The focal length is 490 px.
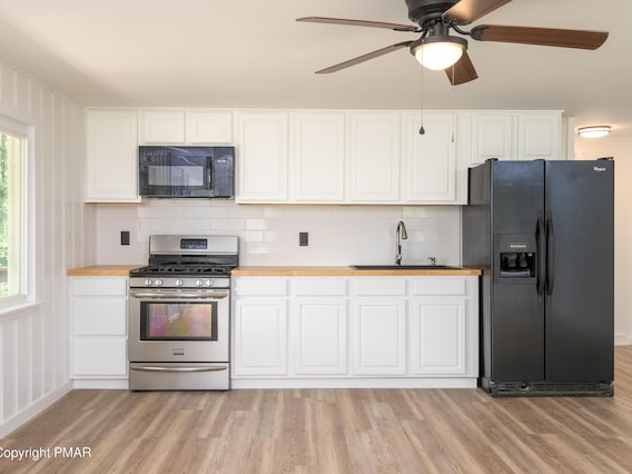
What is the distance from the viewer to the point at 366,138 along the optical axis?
4.01 meters

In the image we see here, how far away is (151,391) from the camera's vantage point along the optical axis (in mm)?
3635

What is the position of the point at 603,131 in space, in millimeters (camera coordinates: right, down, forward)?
(2687, -983, 4615)

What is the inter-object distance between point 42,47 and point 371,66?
1868 mm

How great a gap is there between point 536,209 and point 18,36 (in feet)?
11.2

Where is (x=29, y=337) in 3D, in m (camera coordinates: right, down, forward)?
(-1.83, 0.64, 3.08)

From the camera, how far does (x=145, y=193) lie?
390cm

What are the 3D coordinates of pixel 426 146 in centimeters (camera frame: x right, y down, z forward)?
(91, -75, 403)

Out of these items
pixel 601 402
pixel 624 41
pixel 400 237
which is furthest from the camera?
pixel 400 237

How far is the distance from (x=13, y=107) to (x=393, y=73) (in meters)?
2.34

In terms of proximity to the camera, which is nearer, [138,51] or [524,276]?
[138,51]

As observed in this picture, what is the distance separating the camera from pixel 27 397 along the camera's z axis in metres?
3.04

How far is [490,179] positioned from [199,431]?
261cm

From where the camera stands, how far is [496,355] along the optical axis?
11.8 ft

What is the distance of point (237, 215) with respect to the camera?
4.26 metres

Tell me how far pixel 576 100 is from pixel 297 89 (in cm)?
212

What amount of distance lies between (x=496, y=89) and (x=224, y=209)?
2356 mm

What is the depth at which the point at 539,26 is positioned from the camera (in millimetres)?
2414

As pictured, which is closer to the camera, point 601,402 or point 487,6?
point 487,6

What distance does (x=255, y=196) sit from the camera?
3.97 m

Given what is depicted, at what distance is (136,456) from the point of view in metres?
2.54

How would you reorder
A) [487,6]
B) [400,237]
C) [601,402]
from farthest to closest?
[400,237] > [601,402] > [487,6]

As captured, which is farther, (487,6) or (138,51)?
(138,51)
